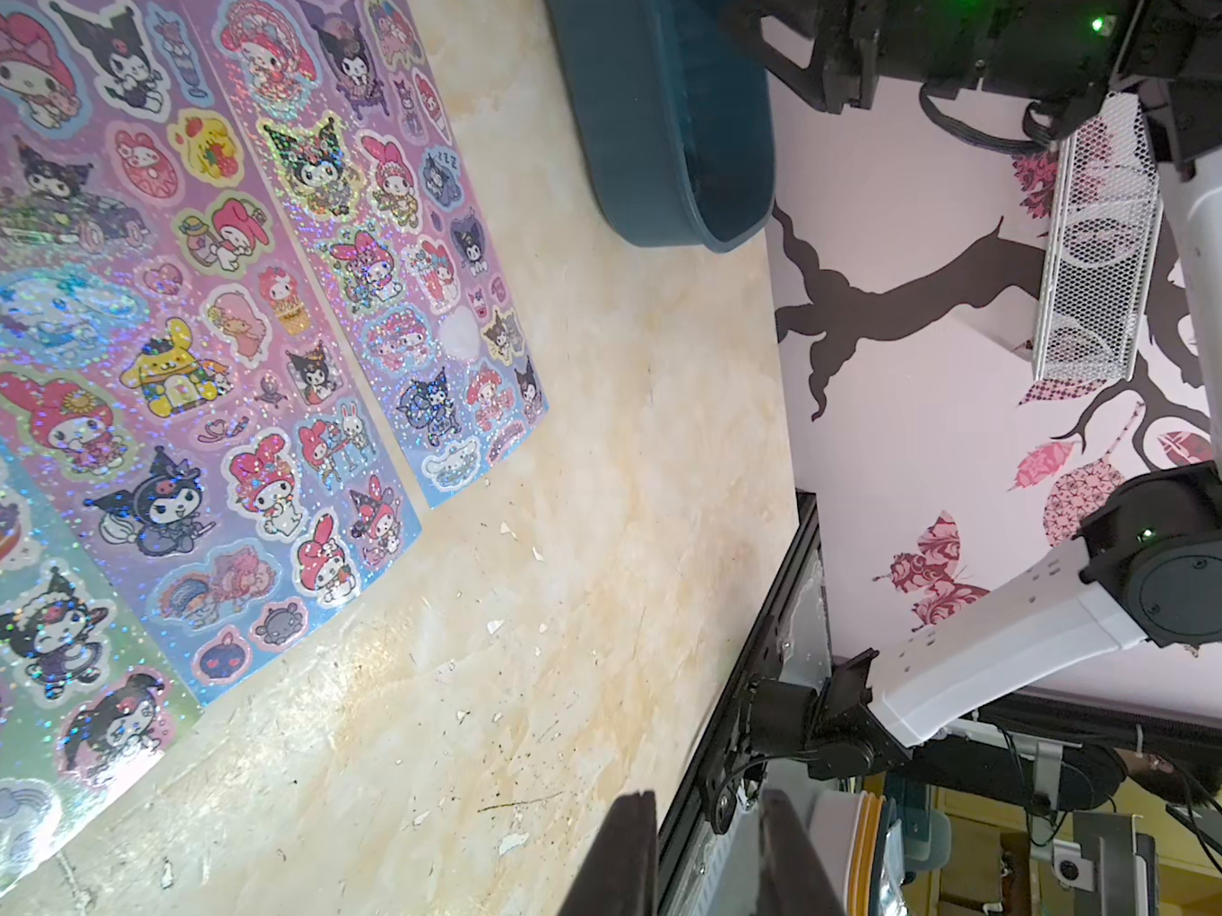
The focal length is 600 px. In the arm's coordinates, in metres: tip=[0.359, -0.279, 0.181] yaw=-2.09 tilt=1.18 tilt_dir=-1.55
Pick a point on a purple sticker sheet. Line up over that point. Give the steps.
Purple sticker sheet: pixel (315, 56)
Going straight down, the gripper lands at: (164, 692)
Offset right in the image ≈ 0.032 m
Offset up in the image ≈ 0.185 m
Image right, in the arm's axes = (cos(yaw), sin(yaw)) = (cos(-2.09), sin(-2.09)) = (-0.496, -0.868)
Image up, in the arm's axes = (-sin(yaw), cos(yaw)) = (0.868, -0.496)
Move = offset right · image right + offset up · image up = 0.032 · (-0.496, -0.868) + 0.185 · (0.868, -0.496) = (0.145, -0.120) m
New position = tip + move = (0.359, -0.279) + (0.145, -0.120) = (0.504, -0.399) m
Distance to move = √(0.145² + (-0.120)²) = 0.188 m
Lined up to begin with (within 0.02 m)? 0.188 ≥ 0.02, so no
